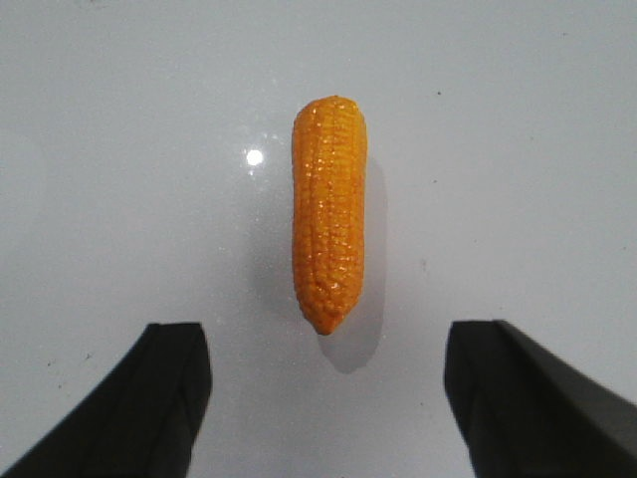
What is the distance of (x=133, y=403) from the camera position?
0.272 ft

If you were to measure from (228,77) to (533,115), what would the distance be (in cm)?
20.6

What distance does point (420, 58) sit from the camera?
0.337m

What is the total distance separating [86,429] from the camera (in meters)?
0.077

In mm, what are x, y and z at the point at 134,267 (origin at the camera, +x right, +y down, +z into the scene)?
(-110, 24, 300)

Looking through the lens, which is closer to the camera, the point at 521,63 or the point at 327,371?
the point at 327,371

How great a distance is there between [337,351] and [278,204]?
0.318ft

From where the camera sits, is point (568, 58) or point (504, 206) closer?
point (504, 206)

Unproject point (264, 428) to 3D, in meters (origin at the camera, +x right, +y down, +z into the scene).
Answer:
(-0.027, 0.106, 0.259)

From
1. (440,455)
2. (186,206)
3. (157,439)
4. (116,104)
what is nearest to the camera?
(157,439)

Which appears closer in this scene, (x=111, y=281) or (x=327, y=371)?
(x=327, y=371)

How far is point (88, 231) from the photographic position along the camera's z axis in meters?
0.312

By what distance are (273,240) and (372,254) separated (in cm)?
6.1

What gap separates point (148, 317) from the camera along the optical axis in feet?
0.944

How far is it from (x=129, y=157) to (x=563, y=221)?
0.901ft

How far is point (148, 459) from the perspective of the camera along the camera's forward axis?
0.072 metres

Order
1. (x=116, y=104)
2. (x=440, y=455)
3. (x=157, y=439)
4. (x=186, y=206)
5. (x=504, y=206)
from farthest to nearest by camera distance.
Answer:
(x=116, y=104), (x=186, y=206), (x=504, y=206), (x=440, y=455), (x=157, y=439)

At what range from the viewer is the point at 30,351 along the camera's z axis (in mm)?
287

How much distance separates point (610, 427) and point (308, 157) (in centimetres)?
21.1

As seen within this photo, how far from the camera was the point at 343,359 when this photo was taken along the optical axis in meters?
0.268

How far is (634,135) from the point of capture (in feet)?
0.979

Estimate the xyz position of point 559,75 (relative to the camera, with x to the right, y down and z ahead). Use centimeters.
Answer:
(15.8, -9.8, 32.0)

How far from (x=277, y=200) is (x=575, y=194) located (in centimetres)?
17.7
